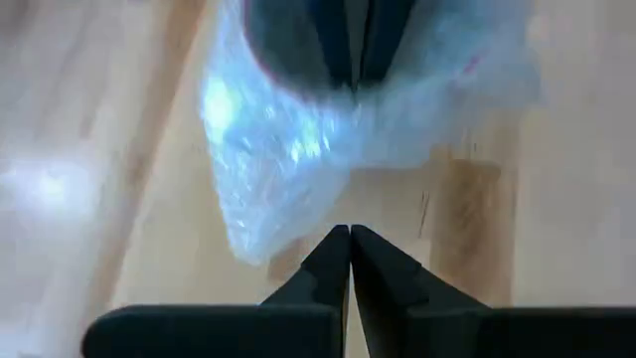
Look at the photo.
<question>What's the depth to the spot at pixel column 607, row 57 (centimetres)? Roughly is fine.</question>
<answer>21 cm</answer>
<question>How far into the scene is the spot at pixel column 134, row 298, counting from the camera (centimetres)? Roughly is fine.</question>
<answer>21 cm</answer>
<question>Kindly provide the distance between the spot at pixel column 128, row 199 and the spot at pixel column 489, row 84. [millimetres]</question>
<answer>253 mm</answer>
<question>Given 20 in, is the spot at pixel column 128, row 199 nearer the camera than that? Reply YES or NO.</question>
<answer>YES</answer>
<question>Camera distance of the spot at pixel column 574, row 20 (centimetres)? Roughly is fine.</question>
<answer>21 cm</answer>
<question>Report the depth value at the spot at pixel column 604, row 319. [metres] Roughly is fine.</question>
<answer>0.03 m</answer>
